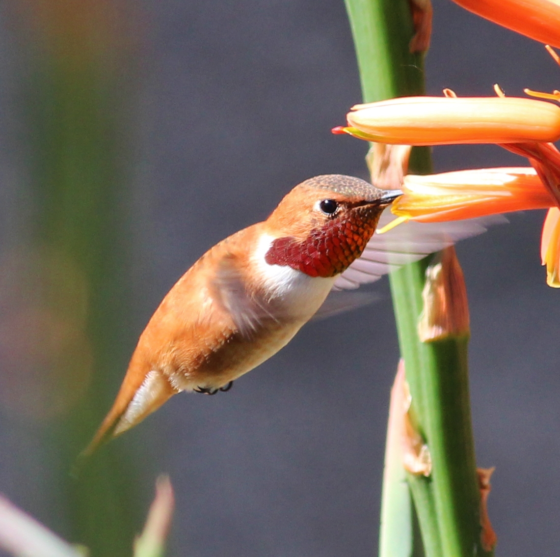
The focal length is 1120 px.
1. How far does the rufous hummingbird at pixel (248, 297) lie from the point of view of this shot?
19.9cm
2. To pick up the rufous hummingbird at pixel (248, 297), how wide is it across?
2.1cm
